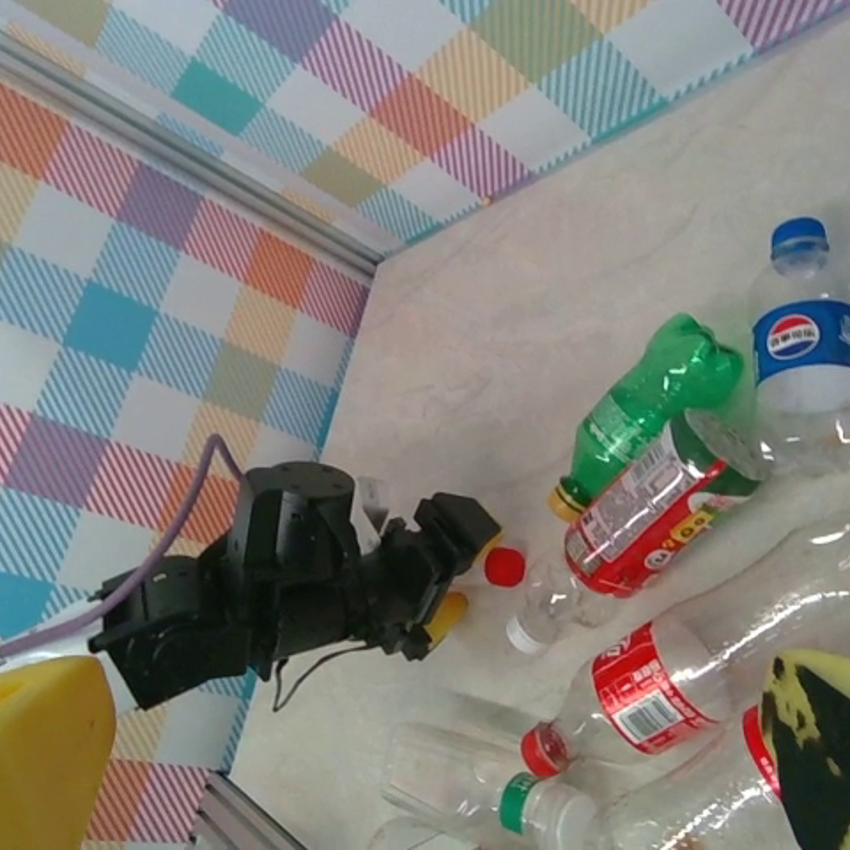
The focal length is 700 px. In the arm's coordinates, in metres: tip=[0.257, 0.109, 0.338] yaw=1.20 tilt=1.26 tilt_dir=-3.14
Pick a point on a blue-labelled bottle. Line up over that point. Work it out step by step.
Blue-labelled bottle: at (806, 339)
Going straight down, the gripper lands: right of the image
Error right in the image: about -0.001 m
Error up in the image: about 0.228 m
Image right, in the arm's axes = (cos(yaw), sin(yaw)) = (cos(1.20), sin(1.20)) = (0.362, 0.932)
Image up, in the arm's axes = (-sin(yaw), cos(yaw)) = (-0.932, 0.362)
Move = error right * image right + error up * image up = -0.001 * (0.362, 0.932) + 0.228 * (-0.932, 0.362) = (-0.213, 0.082) m
Target = tip + move = (0.257, 0.109) + (-0.213, 0.082) = (0.044, 0.191) m
Length of the move = sqrt((-0.213)^2 + 0.082^2) = 0.228 m
Lined up already (within 0.02 m)? 0.228 >= 0.02, so no
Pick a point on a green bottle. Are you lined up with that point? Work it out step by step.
Green bottle: at (654, 399)
Going straight down, the gripper lands: right of the image
Error right in the image: about -0.096 m
Error up in the image: about 0.248 m
Image right, in the arm's axes = (cos(yaw), sin(yaw)) = (cos(1.20), sin(1.20)) = (0.362, 0.932)
Image up, in the arm's axes = (-sin(yaw), cos(yaw)) = (-0.932, 0.362)
Move = error right * image right + error up * image up = -0.096 * (0.362, 0.932) + 0.248 * (-0.932, 0.362) = (-0.266, 0.000) m
Target = tip + move = (0.257, 0.109) + (-0.266, 0.000) = (-0.009, 0.109) m
Length of the move = sqrt((-0.266)^2 + 0.000^2) = 0.266 m
Lined up (within 0.02 m)? 0.266 >= 0.02, so no
